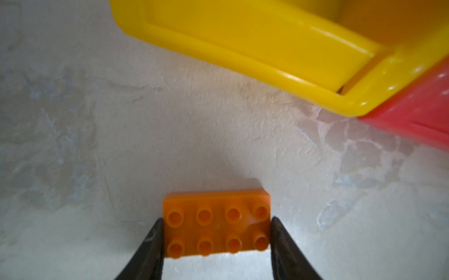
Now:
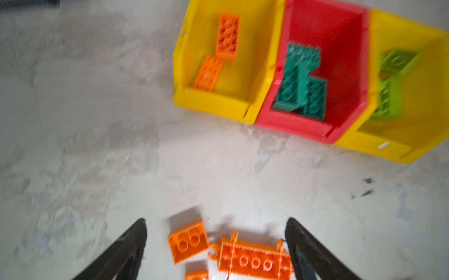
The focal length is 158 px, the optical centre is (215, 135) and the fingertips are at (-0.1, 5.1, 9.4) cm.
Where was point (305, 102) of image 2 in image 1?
out of view
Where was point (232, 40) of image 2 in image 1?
out of view
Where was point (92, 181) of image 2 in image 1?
out of view
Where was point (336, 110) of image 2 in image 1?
out of view
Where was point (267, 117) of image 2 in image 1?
[421, 105]
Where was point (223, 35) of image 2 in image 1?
out of view
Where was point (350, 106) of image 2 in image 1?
out of view
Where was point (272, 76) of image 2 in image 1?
out of view
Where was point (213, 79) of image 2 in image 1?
out of view
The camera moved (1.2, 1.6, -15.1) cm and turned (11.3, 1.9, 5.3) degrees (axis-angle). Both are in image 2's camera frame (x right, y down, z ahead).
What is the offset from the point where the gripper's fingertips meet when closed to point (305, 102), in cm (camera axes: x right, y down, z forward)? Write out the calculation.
Match in image 1: out of view, so can't triangulate
Depth by eye ≈ 23.9 cm
Right of the camera ≈ 13.7 cm
Down from the camera ≈ -4.6 cm
From the fingertips = (right, down, depth) - fingertips = (13.7, -4.6, 23.9) - (-0.1, 5.1, 9.4) = (13.8, -9.7, 14.5) cm
Is that point where the fingertips would close? no
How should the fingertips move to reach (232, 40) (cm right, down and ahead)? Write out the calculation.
Match in image 1: out of view, so can't triangulate
Depth by eye ≈ 24.3 cm
Right of the camera ≈ 2.6 cm
Down from the camera ≈ -13.8 cm
From the fingertips = (right, down, depth) - fingertips = (2.6, -13.8, 24.3) - (-0.1, 5.1, 9.4) = (2.7, -18.9, 14.9) cm
Is that point where the fingertips would close? no
